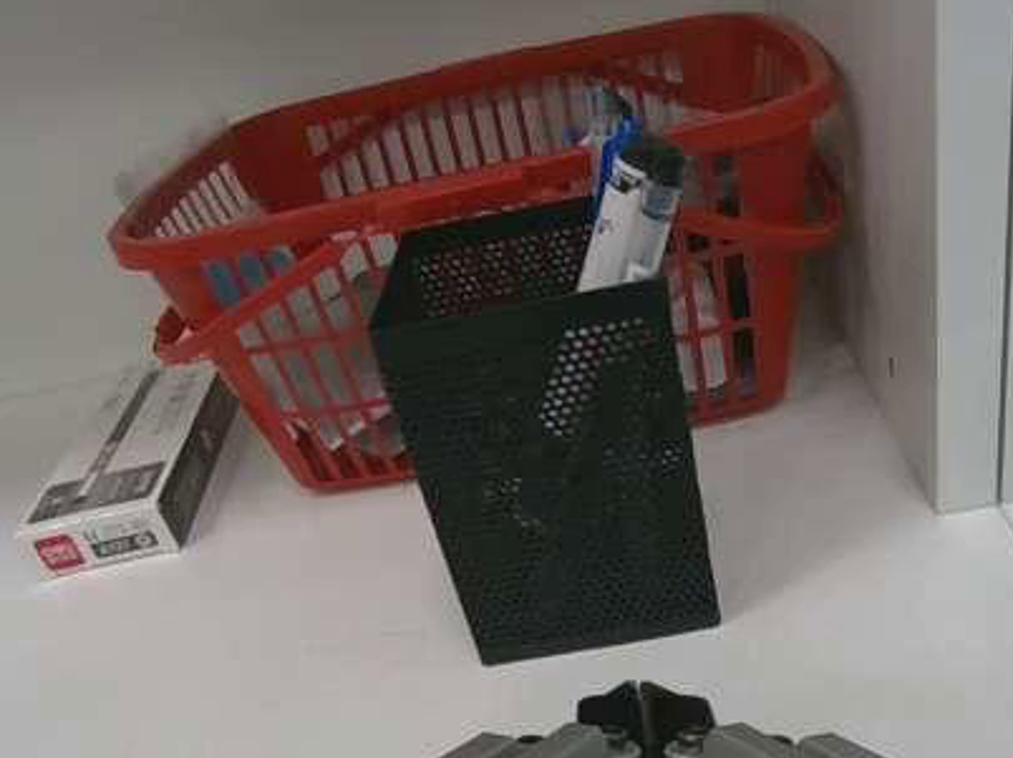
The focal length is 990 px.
Operator: What is the depth value of the black perforated metal pen cup at column 537, row 396? I need it in cm. Just the number.
Robot: 24.2
Operator: What gripper opening do I need for the black perforated metal pen cup at column 537, row 396? I need it in cm. Just the number.
Robot: 7.0
Operator: In three-dimensional space, how far apart are the red basket at column 263, row 237 and the black perforated metal pen cup at column 537, row 396? I need it in cm. Just the number.
Robot: 12.1
Operator: Give me the longest visible dimension of the black perforated metal pen cup at column 537, row 396. I need it in cm. Just the number.
Robot: 12.8
